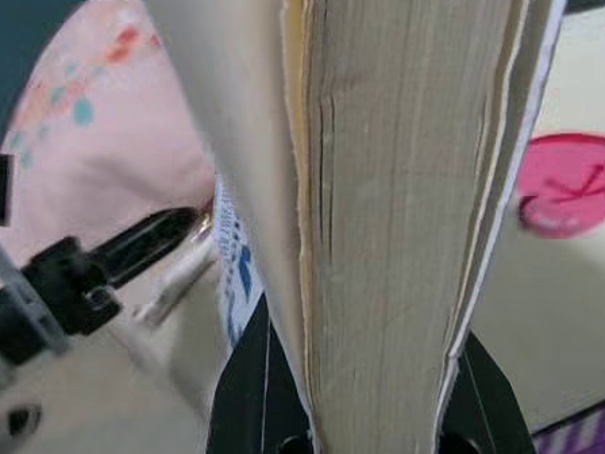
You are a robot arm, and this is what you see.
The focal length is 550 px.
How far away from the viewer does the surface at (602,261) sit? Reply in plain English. In camera coordinates, the surface at (602,261) has a depth of 26.3 cm.
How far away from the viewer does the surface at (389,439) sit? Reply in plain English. In camera coordinates, the surface at (389,439) has a depth of 6.7 cm.
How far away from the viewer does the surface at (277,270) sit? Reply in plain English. In camera coordinates, the surface at (277,270) has a depth of 6.7 cm.
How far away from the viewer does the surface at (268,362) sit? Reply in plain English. In camera coordinates, the surface at (268,362) has a depth of 7.5 cm.
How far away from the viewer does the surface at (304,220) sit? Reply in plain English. In camera coordinates, the surface at (304,220) has a depth of 6.3 cm.
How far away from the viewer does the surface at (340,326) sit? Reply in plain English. In camera coordinates, the surface at (340,326) has a depth of 6.4 cm.
